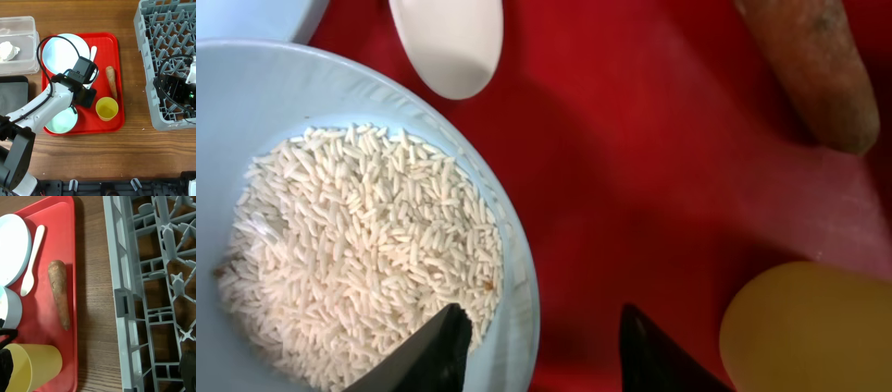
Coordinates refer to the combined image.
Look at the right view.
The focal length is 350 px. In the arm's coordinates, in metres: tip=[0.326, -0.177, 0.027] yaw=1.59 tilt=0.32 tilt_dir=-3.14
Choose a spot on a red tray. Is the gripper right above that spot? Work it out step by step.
Red tray: at (632, 163)
Spot straight below the gripper: (541, 279)
Offset right in the picture ≈ 0.031 m
Offset up in the picture ≈ 0.041 m
Picture right, in the arm's axes = (cos(yaw), sin(yaw)) = (cos(1.59), sin(1.59)) = (-0.019, 1.000)
Picture up, in the arm's axes = (-sin(yaw), cos(yaw)) = (-1.000, -0.019)
Move = offset right · picture right + offset up · picture up = 0.031 · (-0.019, 1.000) + 0.041 · (-1.000, -0.019) = (-0.042, 0.030) m
Goal = tip + move = (0.326, -0.177) + (-0.042, 0.030) = (0.284, -0.147) m
Length of the move = √((-0.042)² + 0.030²) = 0.052 m
Lined up (within 0.02 m)? 0.052 ≥ 0.02, so no
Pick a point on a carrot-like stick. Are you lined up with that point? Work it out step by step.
Carrot-like stick: at (809, 66)
Spot straight below the gripper: (541, 279)
Offset right in the picture ≈ 0.077 m
Offset up in the picture ≈ 0.071 m
Picture right, in the arm's axes = (cos(yaw), sin(yaw)) = (cos(1.59), sin(1.59)) = (-0.019, 1.000)
Picture up, in the arm's axes = (-sin(yaw), cos(yaw)) = (-1.000, -0.019)
Move = offset right · picture right + offset up · picture up = 0.077 · (-0.019, 1.000) + 0.071 · (-1.000, -0.019) = (-0.072, 0.076) m
Goal = tip + move = (0.326, -0.177) + (-0.072, 0.076) = (0.254, -0.101) m
Length of the move = √((-0.072)² + 0.076²) = 0.105 m
Lined up (within 0.02 m)? 0.105 ≥ 0.02, so no
